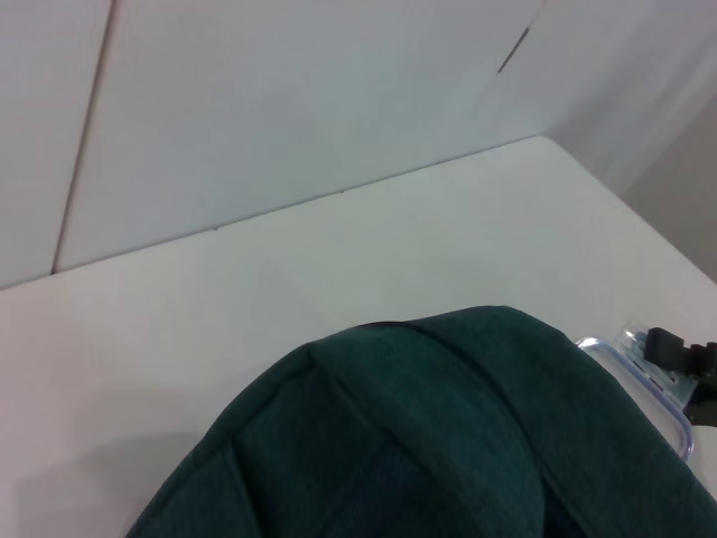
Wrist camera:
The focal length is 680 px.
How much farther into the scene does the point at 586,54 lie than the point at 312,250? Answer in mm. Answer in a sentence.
The depth gap between the point at 312,250 and the farther point at 586,54 is 203 millimeters.

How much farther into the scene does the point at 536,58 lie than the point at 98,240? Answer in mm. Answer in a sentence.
The depth gap between the point at 98,240 and the farther point at 536,58 is 229 millimeters.

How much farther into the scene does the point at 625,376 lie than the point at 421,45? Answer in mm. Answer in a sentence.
The depth gap between the point at 421,45 and the farther point at 625,376 is 106 millimeters.

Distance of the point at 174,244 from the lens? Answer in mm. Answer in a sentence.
The point at 174,244 sits 449 millimeters from the camera.

